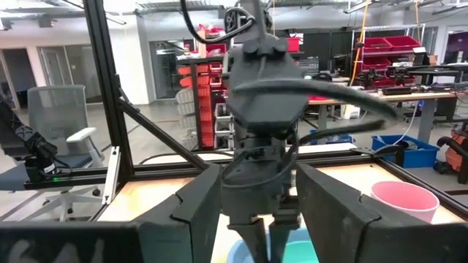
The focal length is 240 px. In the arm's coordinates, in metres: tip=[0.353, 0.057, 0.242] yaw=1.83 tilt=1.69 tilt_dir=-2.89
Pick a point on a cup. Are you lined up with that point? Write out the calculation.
Cup: at (400, 194)
Spot straight below the gripper: below the picture
Offset right in the picture ≈ 0.222 m
Offset up in the picture ≈ 0.215 m
Picture right, in the arm's axes = (cos(yaw), sin(yaw)) = (cos(1.83), sin(1.83)) = (-0.256, 0.967)
Picture up, in the arm's axes = (-sin(yaw), cos(yaw)) = (-0.967, -0.256)
Move = offset right · picture right + offset up · picture up = 0.222 · (-0.256, 0.967) + 0.215 · (-0.967, -0.256) = (-0.265, 0.160) m
New position = tip + move = (0.353, 0.057) + (-0.265, 0.160) = (0.088, 0.217) m
Length of the move = √((-0.265)² + 0.160²) = 0.310 m
Lined up (within 0.02 m)? 0.310 ≥ 0.02, so no
